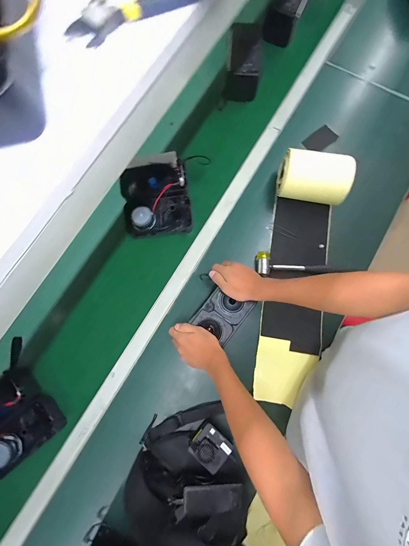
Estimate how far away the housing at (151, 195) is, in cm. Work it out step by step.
Edge pixels: (151, 156), (163, 235)
Real size: about 21.9 cm
Size in the image = sqrt((163 - 151)^2 + (235 - 156)^2) = 80 px
Focal length: about 250 px
Distance from the camera = focal length * real size / size in the image = 250 * 21.9 / 80 = 68.4 cm
